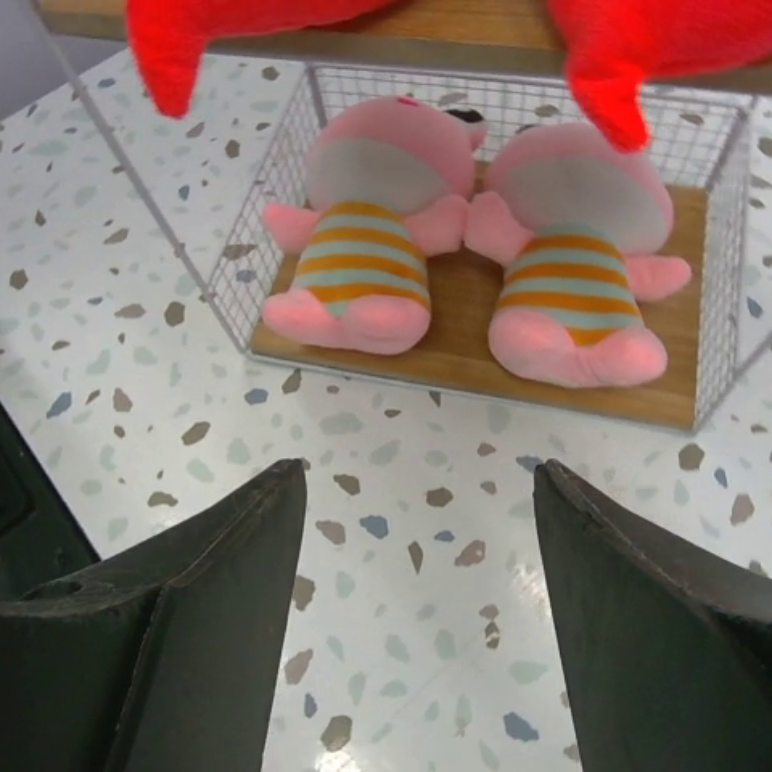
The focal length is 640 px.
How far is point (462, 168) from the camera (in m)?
0.388
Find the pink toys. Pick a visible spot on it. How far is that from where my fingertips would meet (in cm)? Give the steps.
Where the fingertips would meet: at (416, 472), depth ~ 14.9 cm
Pink toys: at (364, 266), depth ~ 36.3 cm
Forward = object depth - fingertip depth = 36.3 - 14.9 = 21.4 cm
Right of the fingertips ~ -3.2 cm
Down from the fingertips ~ -9.2 cm
Total distance = sqrt(forward**2 + right**2 + down**2) = sqrt(21.4**2 + (-3.2)**2 + (-9.2)**2) = 23.5 cm
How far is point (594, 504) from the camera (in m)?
0.112
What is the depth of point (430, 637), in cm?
35.3
